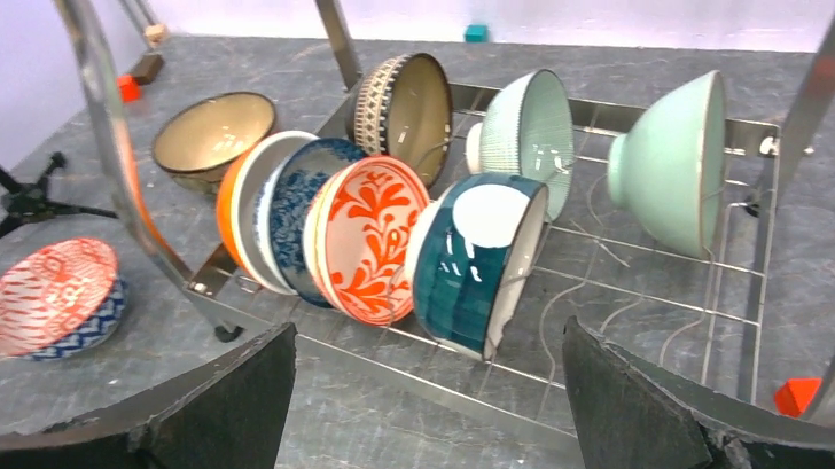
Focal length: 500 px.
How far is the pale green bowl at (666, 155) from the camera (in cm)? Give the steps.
Actual size ≈ 9.4 cm
Opposite edges: (663, 244), (668, 94)
Size in pixels = √((668 - 663)² + (244 - 94)²) = 150 px
Depth = focal length × actual size / size in pixels = 500 × 9.4 / 150 = 31.3 cm
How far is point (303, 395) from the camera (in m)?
0.373
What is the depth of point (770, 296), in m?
0.362
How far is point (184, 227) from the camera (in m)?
0.512
